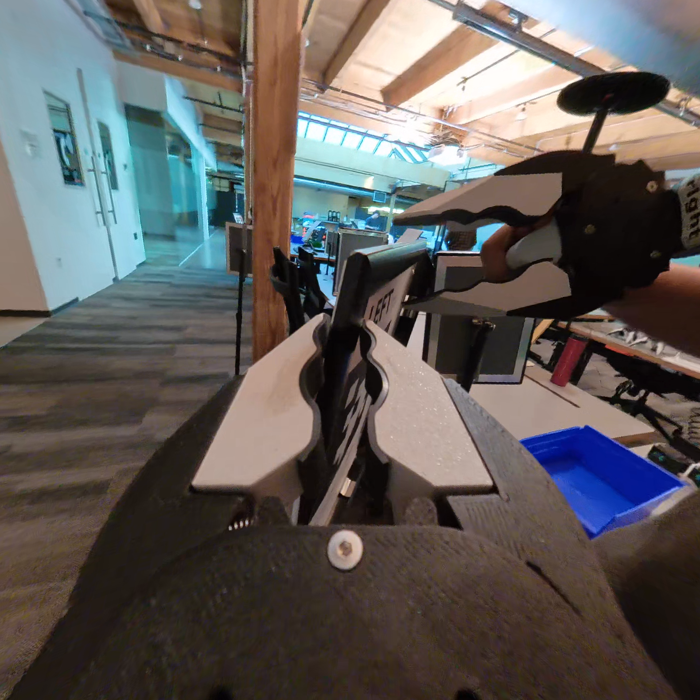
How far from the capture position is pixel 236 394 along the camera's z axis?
3.47 inches

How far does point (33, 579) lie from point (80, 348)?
1949 mm

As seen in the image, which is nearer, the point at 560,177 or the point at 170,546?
the point at 170,546

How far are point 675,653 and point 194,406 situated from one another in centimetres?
208.6

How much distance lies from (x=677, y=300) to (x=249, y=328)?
335.3 centimetres

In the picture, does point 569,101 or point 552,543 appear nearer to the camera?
point 552,543

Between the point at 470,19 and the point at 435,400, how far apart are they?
4.11m

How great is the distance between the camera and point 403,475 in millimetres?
68

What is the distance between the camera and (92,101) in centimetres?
361.3

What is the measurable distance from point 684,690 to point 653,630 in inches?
1.06

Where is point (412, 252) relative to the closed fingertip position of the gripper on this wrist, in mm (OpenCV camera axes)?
(39, -47, 31)

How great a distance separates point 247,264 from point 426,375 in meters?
1.91

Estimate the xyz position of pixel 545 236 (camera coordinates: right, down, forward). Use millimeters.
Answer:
(131, -76, 196)

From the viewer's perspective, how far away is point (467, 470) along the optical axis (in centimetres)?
6.7

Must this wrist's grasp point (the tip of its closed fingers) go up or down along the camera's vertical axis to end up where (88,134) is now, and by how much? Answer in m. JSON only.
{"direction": "up", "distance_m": 2.580}

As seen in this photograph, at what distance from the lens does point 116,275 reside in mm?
4198

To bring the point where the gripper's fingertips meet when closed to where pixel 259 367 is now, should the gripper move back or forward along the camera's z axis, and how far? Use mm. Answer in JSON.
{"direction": "back", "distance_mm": 54}

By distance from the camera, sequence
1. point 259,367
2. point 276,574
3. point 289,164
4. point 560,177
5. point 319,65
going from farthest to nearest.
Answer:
point 319,65, point 289,164, point 560,177, point 259,367, point 276,574

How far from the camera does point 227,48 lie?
180.25 inches

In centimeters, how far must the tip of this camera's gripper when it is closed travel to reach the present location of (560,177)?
15.5

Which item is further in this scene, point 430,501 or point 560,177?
point 560,177

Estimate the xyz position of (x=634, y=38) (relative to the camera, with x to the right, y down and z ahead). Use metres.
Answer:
(1.774, -1.938, 1.829)

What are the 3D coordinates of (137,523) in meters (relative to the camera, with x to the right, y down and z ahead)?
(-0.042, 0.034, 0.057)

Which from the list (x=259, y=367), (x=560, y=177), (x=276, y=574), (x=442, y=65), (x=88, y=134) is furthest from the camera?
(x=442, y=65)

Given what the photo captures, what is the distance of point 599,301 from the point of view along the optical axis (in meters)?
0.18

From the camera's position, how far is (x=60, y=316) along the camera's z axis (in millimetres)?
2849

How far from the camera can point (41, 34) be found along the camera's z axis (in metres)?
2.75
